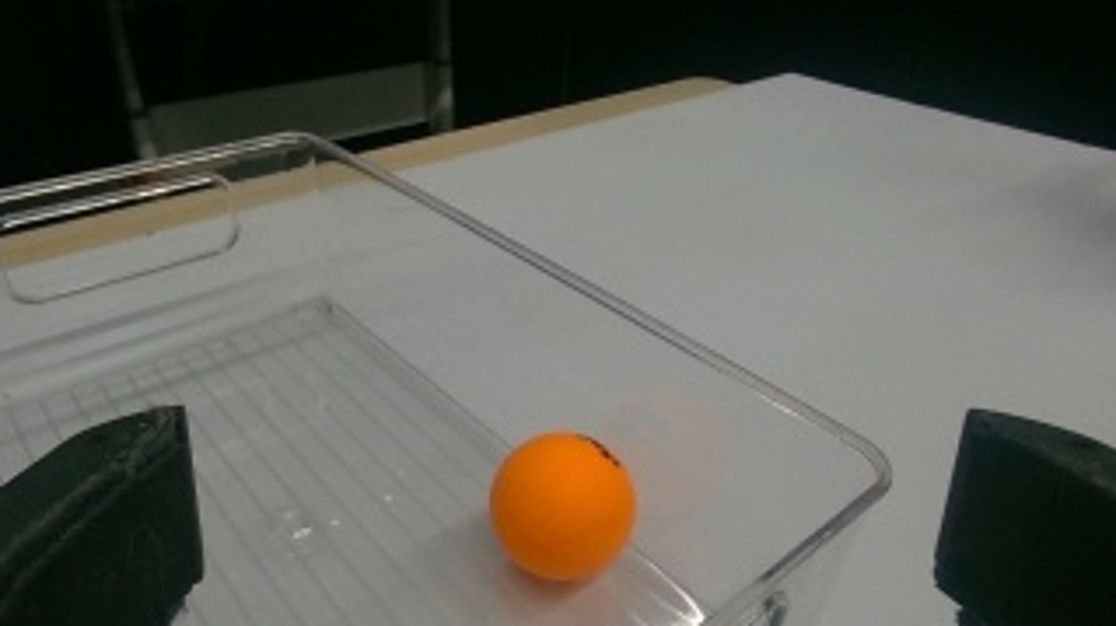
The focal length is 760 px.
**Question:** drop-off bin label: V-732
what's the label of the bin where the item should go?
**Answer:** V-732

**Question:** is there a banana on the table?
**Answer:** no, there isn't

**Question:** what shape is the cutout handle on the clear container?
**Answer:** a rounded rectangle

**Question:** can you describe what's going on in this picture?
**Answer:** an orange ball with a small dark marking is sitting in a clear plastic tray on a white-covered table. two dark gripper fingers poke in from the left and right edges, and the background is mostly dark.

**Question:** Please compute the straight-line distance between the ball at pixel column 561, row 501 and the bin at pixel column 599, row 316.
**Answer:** 5.1 cm

